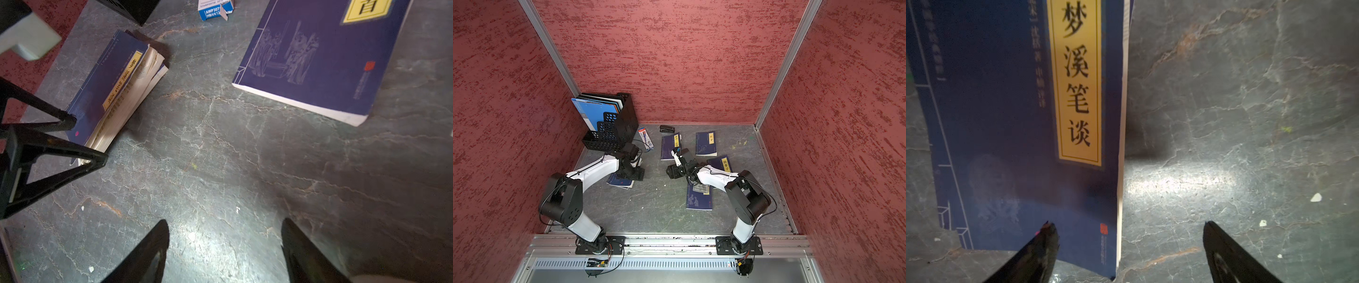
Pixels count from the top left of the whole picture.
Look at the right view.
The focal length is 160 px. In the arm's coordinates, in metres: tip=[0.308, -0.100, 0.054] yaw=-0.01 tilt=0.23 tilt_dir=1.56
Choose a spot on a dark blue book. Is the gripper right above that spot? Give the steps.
Dark blue book: at (1003, 117)
Where the gripper would land: (1131, 189)
Gap right in the picture ~ -0.084 m
Gap up in the picture ~ 0.061 m
Picture right, in the arm's axes = (cos(yaw), sin(yaw)) = (cos(-0.01), sin(-0.01)) = (1.000, -0.010)
Picture up, in the arm's axes = (-sin(yaw), cos(yaw)) = (0.010, 1.000)
Move = gap right * picture right + gap up * picture up = -0.084 * (1.000, -0.010) + 0.061 * (0.010, 1.000) = (-0.083, 0.062) m
Goal = tip + move = (0.308, -0.100) + (-0.083, 0.062) = (0.225, -0.038) m
Length of the move = sqrt((-0.083)**2 + 0.062**2) = 0.104 m
Lined up (within 0.02 m)? 0.104 >= 0.02, so no
